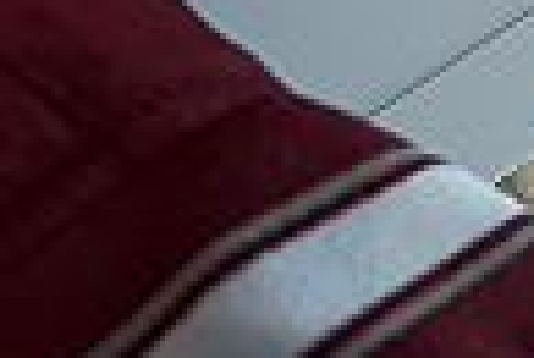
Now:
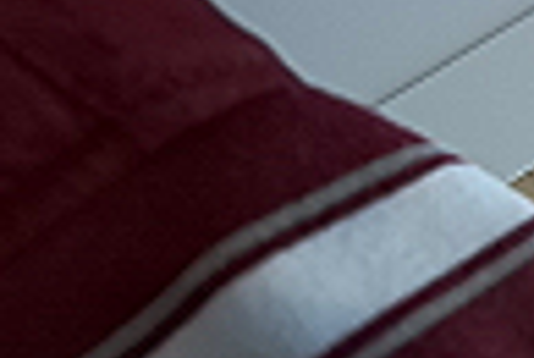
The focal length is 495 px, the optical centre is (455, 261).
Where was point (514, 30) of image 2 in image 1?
[466, 63]
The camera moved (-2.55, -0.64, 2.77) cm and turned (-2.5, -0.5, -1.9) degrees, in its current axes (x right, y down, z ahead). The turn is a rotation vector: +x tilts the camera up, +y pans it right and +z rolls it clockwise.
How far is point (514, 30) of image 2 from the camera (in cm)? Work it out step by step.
Same point in image 1: (466, 63)
Lens distortion: small
With the camera's turn undone = (466, 63) rotated by (2.5, 0.5, 1.9) degrees = (478, 38)
Disparity in x = 478 - 514 = -36 px
Pixels from centre = 478 - 455 = 23 px
Depth = (focal length * move right - pixels from centre * move ahead) / disparity = (495 * (-2.55) - 23 * 2.77) / (-36) = (-1262.25 - 63.71) / (-36) = -1325.96 / (-36) = 36.8 cm
